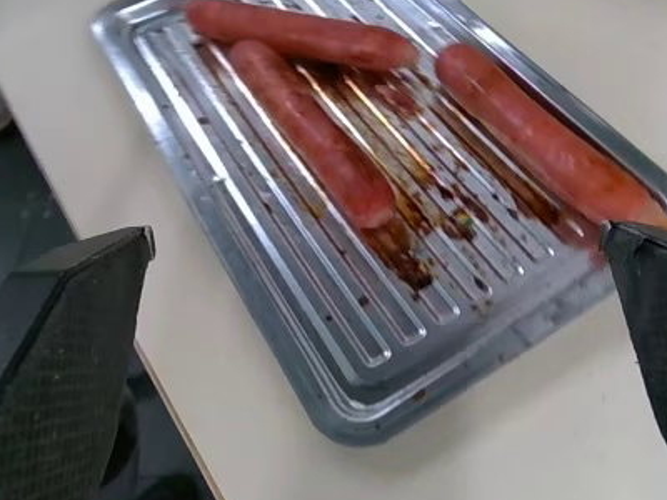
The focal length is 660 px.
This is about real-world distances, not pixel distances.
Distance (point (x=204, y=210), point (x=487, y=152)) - 104 mm
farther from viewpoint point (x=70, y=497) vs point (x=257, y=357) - point (x=257, y=357)
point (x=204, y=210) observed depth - 234 mm
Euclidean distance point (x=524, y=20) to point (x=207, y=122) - 143 mm
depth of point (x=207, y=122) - 260 mm
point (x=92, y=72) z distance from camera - 298 mm
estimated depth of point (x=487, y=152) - 237 mm
